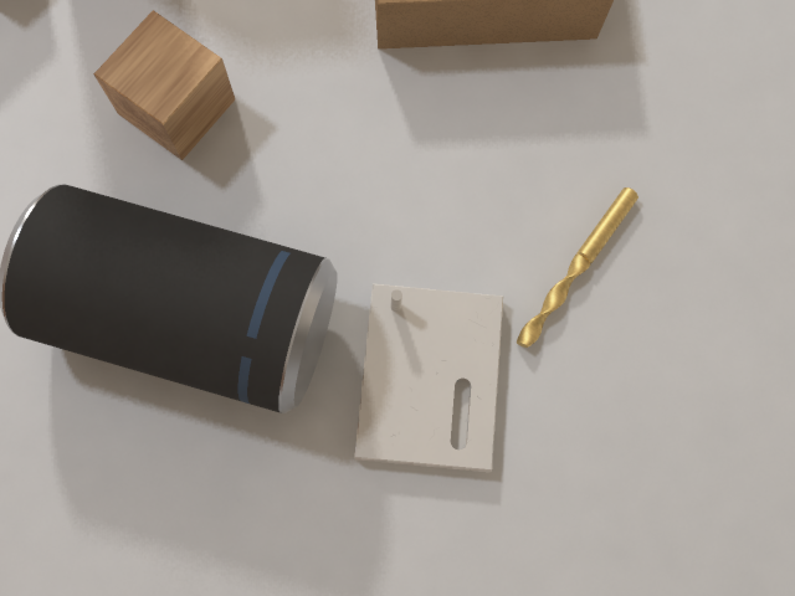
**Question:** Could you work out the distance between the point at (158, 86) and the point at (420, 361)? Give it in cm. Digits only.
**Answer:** 16.5

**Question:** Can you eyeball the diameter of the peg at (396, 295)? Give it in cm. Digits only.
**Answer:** 0.5

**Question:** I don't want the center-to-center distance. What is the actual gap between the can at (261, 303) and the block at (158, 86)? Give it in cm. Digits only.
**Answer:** 3.7

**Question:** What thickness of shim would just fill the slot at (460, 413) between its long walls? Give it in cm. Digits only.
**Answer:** 0.7

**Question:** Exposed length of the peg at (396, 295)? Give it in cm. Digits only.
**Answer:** 2.0

